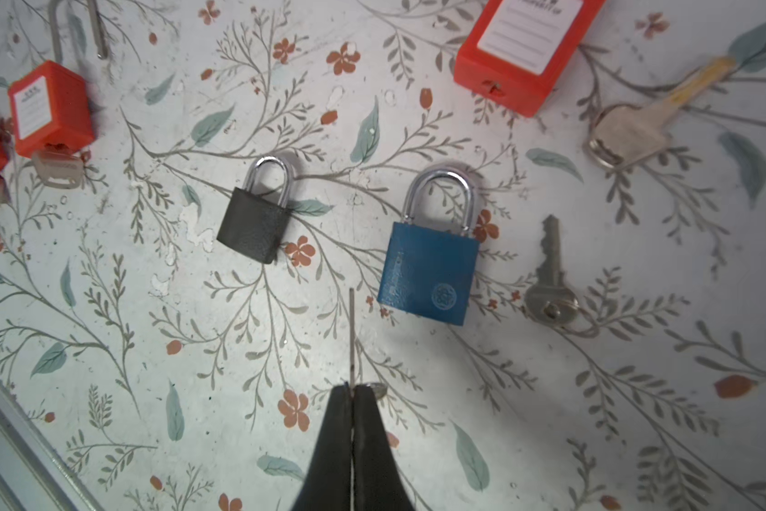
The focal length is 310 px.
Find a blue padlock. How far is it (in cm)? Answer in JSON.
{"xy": [425, 287], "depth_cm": 12.8}
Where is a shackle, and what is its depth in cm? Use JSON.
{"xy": [434, 173], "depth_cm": 13.8}
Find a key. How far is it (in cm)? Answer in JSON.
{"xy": [552, 302], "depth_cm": 12.7}
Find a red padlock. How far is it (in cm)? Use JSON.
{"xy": [48, 97], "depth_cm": 18.6}
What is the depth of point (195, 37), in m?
0.185
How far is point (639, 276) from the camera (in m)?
0.122
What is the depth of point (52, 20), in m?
0.208
